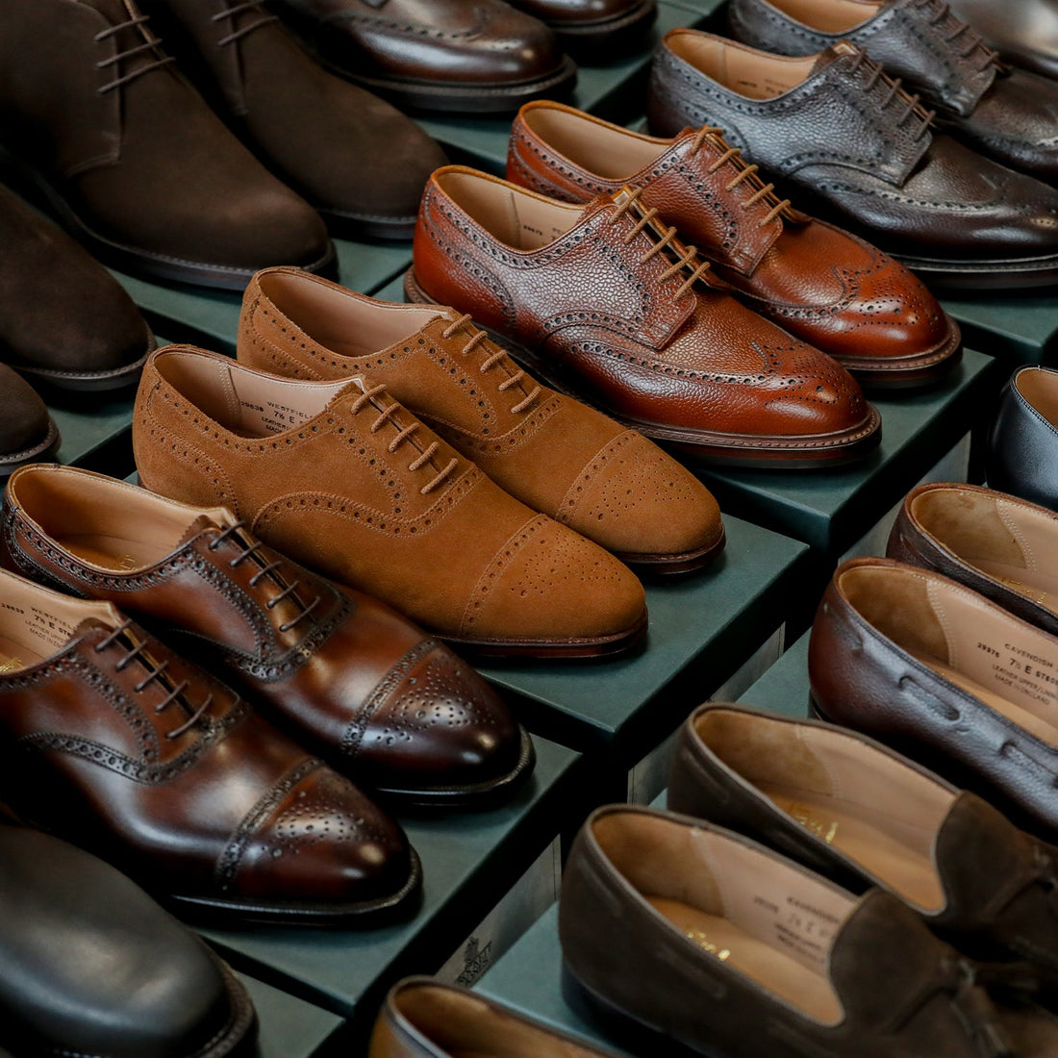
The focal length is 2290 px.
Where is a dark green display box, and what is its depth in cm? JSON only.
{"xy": [443, 910], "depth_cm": 97.9}
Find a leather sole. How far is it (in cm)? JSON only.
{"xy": [705, 441], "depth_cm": 117.2}
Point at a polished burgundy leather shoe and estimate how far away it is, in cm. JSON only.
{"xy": [633, 323], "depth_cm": 116.1}
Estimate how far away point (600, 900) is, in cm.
88.8
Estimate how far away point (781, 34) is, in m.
1.379
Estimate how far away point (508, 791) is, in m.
1.008
